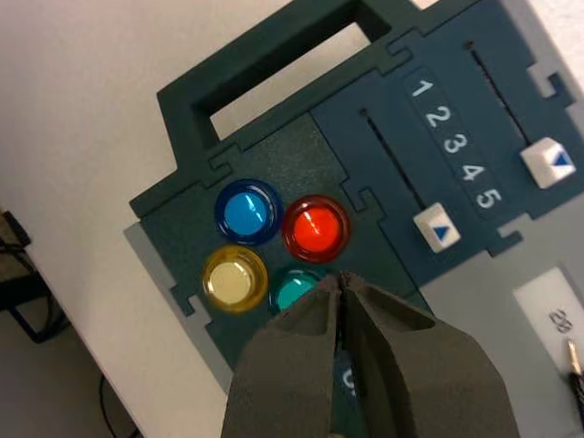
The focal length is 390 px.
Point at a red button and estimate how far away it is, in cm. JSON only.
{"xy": [315, 229], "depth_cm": 17.7}
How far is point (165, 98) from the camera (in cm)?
18.6
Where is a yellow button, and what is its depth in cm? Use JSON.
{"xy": [235, 278], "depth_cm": 18.1}
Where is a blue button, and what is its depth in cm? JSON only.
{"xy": [247, 210], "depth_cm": 17.8}
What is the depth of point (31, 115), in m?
0.280
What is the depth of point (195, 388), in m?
0.285
